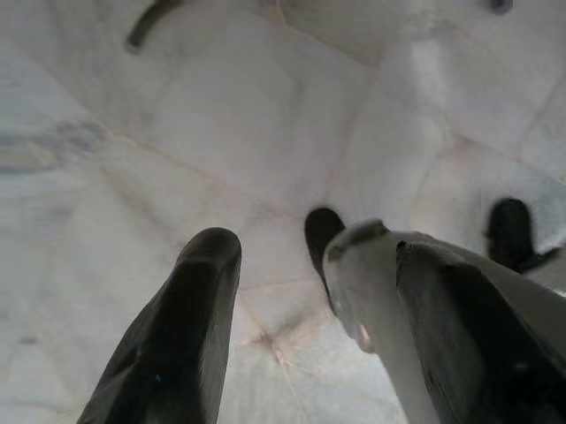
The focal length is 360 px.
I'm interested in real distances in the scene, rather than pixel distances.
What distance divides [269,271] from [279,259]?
29 millimetres

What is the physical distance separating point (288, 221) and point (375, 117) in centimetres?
22.9

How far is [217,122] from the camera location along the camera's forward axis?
2.031 ft

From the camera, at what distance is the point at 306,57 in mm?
607

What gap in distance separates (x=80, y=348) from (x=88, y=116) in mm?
421

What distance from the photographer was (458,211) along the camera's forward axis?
61.0cm

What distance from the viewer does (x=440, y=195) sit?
0.610 m

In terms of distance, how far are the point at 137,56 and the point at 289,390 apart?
63.9 centimetres

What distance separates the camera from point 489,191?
23.90 inches

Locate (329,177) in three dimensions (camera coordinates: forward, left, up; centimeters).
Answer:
(61.5, -7.4, 5.8)

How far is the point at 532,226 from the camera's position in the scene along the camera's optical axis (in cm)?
60.1

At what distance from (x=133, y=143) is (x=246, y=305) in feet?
1.131

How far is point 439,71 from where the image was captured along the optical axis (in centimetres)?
60.3

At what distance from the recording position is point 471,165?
1.991ft

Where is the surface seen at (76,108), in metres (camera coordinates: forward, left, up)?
(0.633, 0.370, 0.182)

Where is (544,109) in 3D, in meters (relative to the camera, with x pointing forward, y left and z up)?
(0.598, -0.431, 0.170)

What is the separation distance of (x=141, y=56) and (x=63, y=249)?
1.219 ft

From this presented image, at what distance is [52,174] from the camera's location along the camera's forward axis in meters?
0.644
